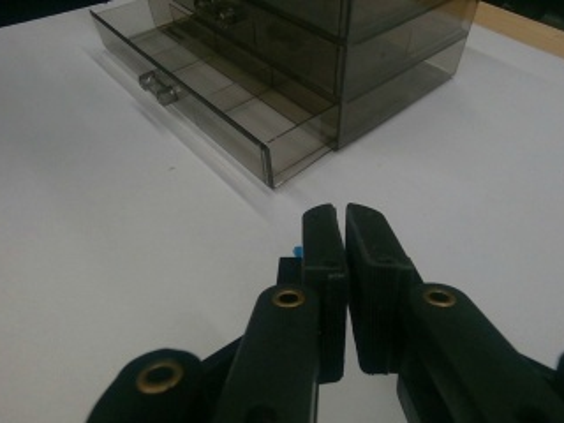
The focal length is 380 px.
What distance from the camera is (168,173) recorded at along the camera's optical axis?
0.783 feet

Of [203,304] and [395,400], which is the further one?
[203,304]

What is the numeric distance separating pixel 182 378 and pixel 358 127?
0.701ft

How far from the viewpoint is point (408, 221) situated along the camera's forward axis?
20.9 cm

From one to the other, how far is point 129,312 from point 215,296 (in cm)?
4.0

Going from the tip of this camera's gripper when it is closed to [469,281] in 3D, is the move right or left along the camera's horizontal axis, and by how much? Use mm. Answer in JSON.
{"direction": "right", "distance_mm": 79}

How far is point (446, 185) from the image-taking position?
225 mm

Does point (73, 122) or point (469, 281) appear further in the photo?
point (73, 122)

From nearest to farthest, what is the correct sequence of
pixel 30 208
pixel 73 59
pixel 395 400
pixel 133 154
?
pixel 395 400
pixel 30 208
pixel 133 154
pixel 73 59

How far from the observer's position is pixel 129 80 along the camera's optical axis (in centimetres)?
30.9

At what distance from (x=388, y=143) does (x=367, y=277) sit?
195 mm

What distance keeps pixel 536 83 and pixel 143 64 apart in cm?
30.0

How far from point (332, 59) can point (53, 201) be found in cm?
17.8

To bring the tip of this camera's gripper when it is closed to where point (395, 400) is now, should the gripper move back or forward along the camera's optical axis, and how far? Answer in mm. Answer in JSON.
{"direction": "forward", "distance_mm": 38}

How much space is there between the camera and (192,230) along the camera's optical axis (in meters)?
0.21

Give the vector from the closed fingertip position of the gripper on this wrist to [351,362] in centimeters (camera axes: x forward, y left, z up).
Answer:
(4.9, -1.6, -5.8)

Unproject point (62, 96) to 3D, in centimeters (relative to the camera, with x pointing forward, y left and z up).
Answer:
(29.8, 16.7, 8.8)

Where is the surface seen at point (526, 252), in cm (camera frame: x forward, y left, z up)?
(19.3, -12.7, -2.2)

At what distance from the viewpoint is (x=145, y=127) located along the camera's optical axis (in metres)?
0.27

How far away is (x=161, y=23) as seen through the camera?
0.35 meters

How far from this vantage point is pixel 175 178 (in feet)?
0.77

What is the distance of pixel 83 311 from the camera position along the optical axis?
0.18m

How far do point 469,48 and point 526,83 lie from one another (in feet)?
0.21

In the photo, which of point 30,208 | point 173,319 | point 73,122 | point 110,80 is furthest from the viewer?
point 110,80

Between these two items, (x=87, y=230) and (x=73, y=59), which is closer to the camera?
(x=87, y=230)

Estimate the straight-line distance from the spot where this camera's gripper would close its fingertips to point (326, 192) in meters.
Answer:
0.11

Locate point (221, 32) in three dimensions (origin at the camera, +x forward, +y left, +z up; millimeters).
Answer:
(280, 44, 130)
